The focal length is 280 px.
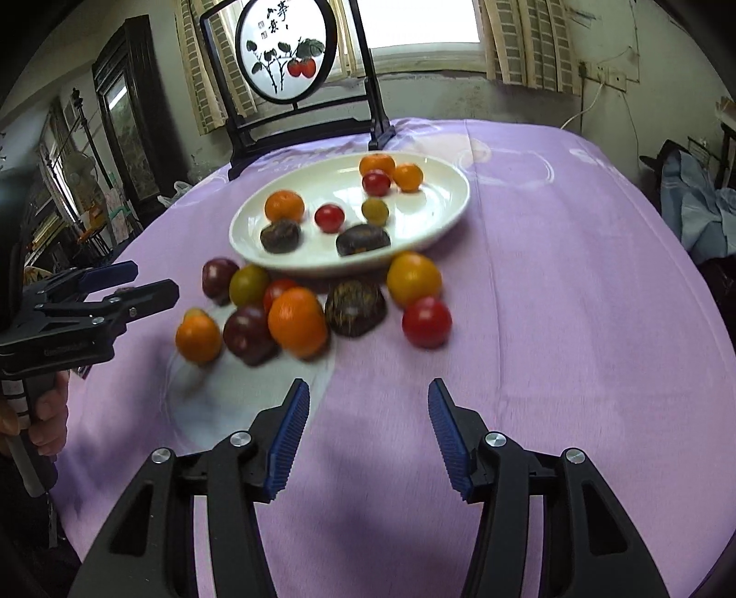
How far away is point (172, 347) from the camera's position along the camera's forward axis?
0.22 meters

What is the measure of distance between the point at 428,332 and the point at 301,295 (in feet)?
0.26

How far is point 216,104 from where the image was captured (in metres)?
0.83

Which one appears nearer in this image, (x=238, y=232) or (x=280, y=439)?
(x=280, y=439)

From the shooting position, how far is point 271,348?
0.642 feet

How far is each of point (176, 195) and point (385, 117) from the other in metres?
1.18

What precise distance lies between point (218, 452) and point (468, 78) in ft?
3.93

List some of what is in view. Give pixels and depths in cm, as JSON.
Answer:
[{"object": "red tomato", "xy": [427, 321], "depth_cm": 16.1}]

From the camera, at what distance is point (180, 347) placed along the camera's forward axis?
181mm

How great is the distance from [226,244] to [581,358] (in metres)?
0.38

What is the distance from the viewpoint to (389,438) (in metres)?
0.14

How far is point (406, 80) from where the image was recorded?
31.78 inches

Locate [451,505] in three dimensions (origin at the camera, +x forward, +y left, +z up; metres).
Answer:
(0.109, -0.039, -0.092)

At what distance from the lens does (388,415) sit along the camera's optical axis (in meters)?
0.15

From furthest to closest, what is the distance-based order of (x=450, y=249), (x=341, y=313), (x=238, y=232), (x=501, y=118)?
(x=501, y=118), (x=238, y=232), (x=450, y=249), (x=341, y=313)

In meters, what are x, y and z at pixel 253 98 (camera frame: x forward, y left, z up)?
(0.914, 0.518, 0.955)

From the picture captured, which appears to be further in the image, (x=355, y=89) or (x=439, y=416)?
(x=355, y=89)

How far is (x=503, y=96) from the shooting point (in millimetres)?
739
